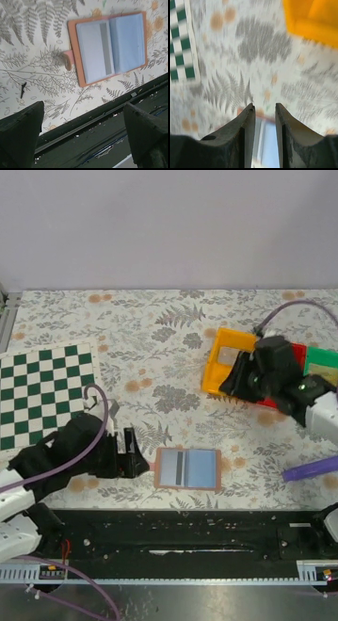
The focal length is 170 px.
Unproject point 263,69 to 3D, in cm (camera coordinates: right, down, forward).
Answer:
(2.0, -2.7, 32.4)

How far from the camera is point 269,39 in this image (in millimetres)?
309

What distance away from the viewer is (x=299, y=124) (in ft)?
0.30

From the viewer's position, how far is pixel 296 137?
0.07 metres

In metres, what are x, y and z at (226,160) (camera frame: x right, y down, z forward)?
(-0.008, 0.023, 0.051)

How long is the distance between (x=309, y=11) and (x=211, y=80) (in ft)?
0.87

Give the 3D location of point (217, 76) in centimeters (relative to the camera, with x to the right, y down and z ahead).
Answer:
(-8.2, -1.7, 39.7)

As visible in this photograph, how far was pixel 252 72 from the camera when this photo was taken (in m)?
0.34

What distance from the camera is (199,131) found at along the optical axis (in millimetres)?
463

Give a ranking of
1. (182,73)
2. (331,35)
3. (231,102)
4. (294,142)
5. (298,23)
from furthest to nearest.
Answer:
(182,73)
(231,102)
(298,23)
(331,35)
(294,142)

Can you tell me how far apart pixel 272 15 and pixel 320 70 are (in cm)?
12.8

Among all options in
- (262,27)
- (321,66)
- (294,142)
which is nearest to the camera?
(294,142)

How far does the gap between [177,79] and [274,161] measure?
347 millimetres

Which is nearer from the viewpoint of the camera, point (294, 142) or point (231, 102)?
point (294, 142)

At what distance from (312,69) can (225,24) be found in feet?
0.69

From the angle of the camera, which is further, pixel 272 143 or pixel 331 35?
pixel 272 143

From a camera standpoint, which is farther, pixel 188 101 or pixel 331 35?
pixel 188 101

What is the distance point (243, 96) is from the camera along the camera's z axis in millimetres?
360

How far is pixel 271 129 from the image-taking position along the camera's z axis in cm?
32.1

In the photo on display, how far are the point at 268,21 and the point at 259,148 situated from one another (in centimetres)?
25.0

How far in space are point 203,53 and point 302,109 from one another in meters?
0.27

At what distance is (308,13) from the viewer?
25.3cm

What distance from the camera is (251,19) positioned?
32.7 centimetres
